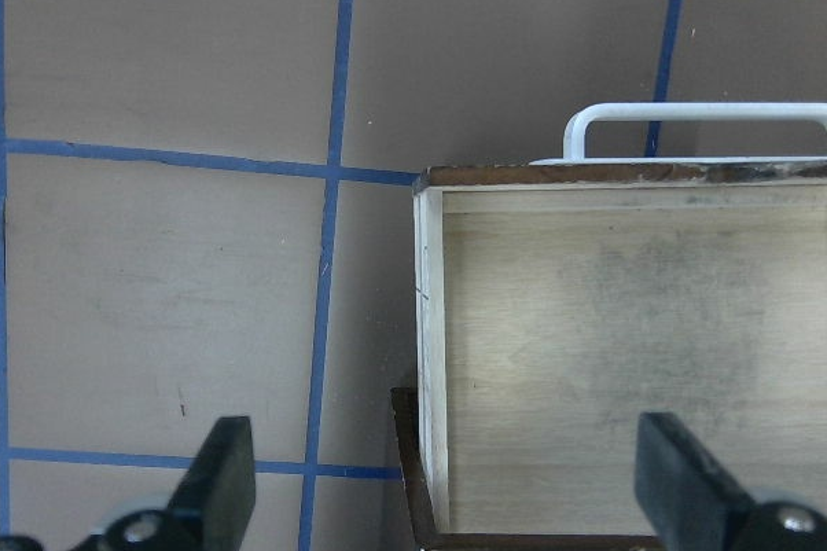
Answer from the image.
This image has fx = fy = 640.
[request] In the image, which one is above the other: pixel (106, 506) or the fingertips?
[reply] The fingertips.
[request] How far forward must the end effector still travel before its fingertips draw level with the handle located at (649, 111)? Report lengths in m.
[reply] About 0.207 meters.
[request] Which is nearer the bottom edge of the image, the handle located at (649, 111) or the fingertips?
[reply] The fingertips.
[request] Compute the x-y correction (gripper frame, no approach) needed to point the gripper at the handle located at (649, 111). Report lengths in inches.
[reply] 4.6 inches to the right, then 3.2 inches up.
